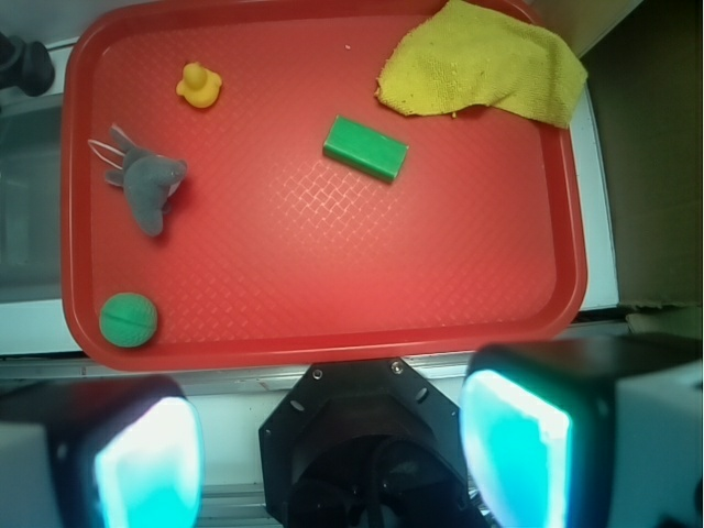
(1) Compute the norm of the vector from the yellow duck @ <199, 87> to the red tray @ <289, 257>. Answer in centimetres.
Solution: Just about 15.0 centimetres.
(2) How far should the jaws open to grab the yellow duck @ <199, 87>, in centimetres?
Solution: Just about 2.9 centimetres.
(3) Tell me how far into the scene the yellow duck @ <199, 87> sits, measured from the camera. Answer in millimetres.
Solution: 274 millimetres.
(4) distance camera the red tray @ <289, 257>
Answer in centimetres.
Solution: Close to 28.3 centimetres.
